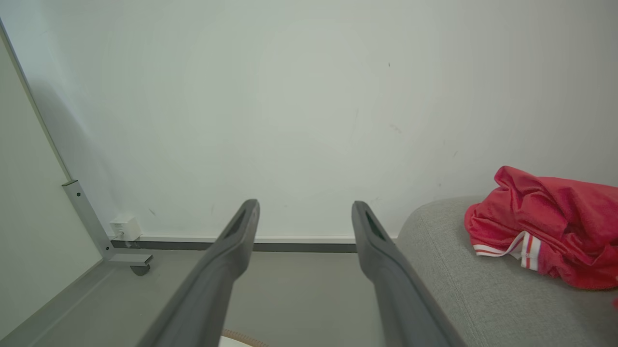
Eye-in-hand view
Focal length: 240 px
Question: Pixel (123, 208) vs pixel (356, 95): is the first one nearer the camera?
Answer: nope

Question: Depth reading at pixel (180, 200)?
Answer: It's roughly 34.0 inches from the lens.

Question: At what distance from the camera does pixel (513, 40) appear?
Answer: 19.8 inches, roughly.

